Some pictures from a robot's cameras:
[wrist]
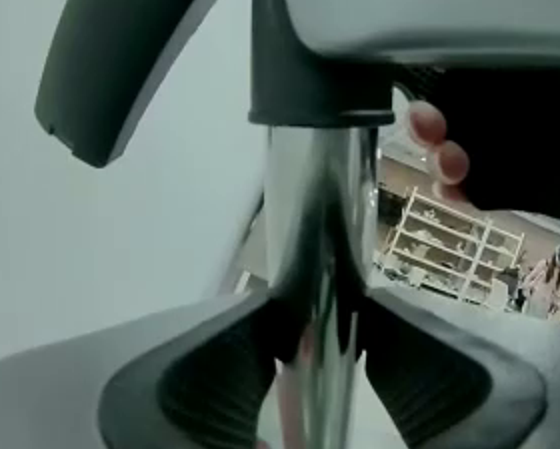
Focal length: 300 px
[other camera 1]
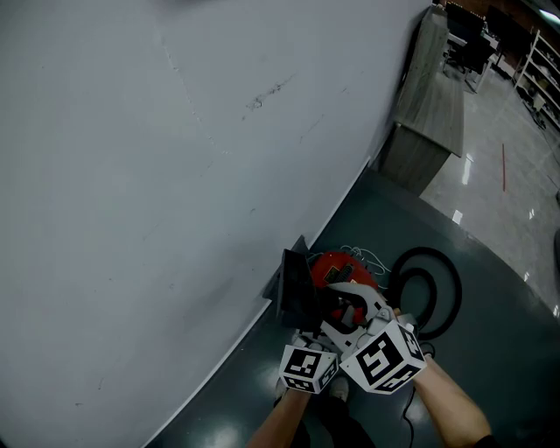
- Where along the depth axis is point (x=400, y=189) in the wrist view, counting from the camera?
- 5.76 m
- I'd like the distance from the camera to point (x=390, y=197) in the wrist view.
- 5.84 m
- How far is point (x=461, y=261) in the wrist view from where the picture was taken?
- 5.69 m
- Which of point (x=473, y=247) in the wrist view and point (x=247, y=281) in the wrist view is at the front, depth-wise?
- Point (x=247, y=281) in the wrist view
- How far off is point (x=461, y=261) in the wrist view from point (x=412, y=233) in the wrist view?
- 1.22 m
